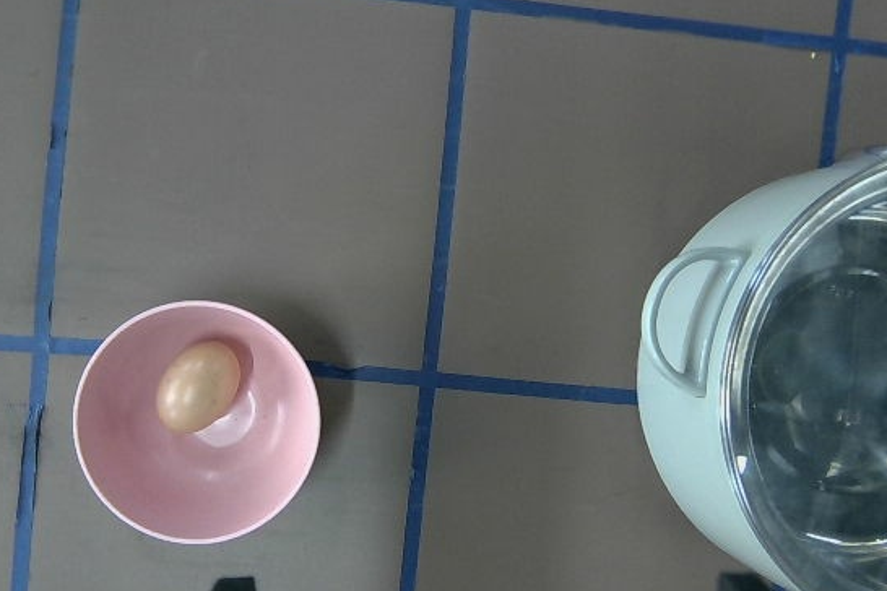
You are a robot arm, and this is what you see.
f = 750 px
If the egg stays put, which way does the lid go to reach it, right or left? left
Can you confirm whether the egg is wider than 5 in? no
